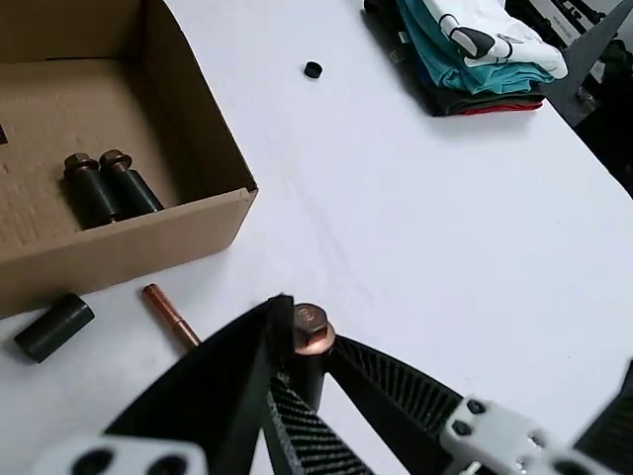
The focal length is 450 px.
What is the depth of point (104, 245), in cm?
21.6
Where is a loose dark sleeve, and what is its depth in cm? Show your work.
Position in the image: (54, 328)
Endpoints: (43, 314), (65, 341)
Size in pixels = √((65 - 43)² + (341 - 314)²) = 35 px
True size ≈ 1.7 cm
Depth = focal length · true size / size in pixels = 450 · 1.7 / 35 = 21.9 cm
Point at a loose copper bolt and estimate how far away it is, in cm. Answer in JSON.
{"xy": [170, 315], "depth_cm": 25.5}
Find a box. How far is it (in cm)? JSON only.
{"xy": [139, 248], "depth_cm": 23.6}
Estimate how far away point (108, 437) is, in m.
0.075
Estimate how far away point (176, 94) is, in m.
0.313
